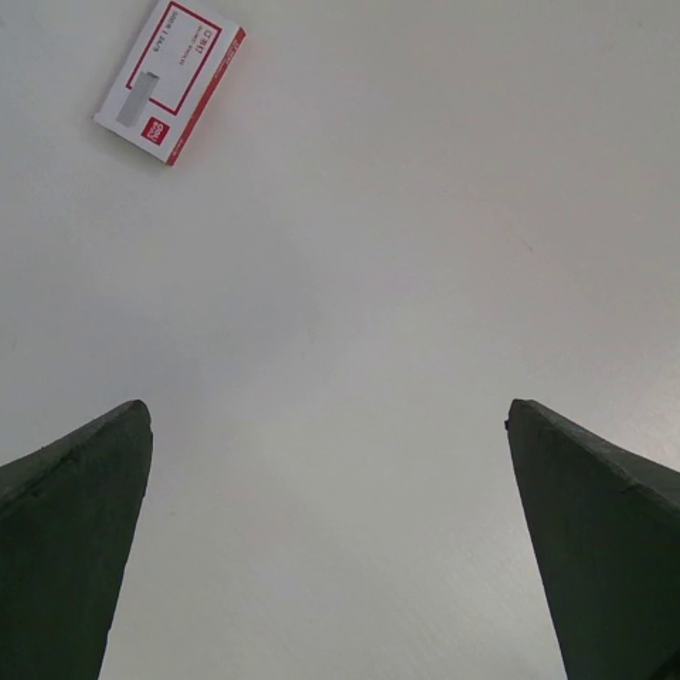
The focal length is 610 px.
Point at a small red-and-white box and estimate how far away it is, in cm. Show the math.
Position in the image: (189, 41)
Opposite edges: (130, 54), (208, 97)
Span in the image = √((208 − 130)² + (97 − 54)²) = 89 px
Physical span ≈ 4.1 cm
Distance = focal length × physical span ÷ span in the image = 610 × 4.1 ÷ 89 = 28.1 cm
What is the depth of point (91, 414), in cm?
29.2
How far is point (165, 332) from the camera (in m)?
0.286
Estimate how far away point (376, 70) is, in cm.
27.3
